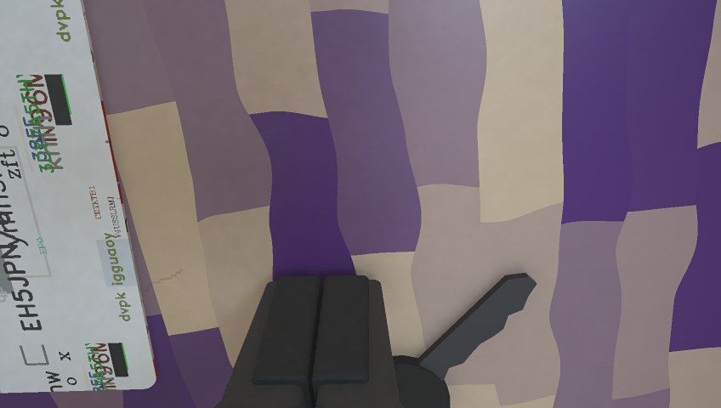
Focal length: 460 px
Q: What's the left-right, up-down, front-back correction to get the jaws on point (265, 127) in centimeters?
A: 1.0 left, 3.2 up, 0.9 forward
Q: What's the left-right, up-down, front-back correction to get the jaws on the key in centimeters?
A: 2.7 right, 1.0 down, 0.1 back
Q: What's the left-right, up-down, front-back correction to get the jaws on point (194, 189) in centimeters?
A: 2.4 left, 2.1 up, 0.6 forward
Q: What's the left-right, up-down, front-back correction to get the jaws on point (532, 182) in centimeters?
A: 3.9 right, 2.2 up, 0.8 forward
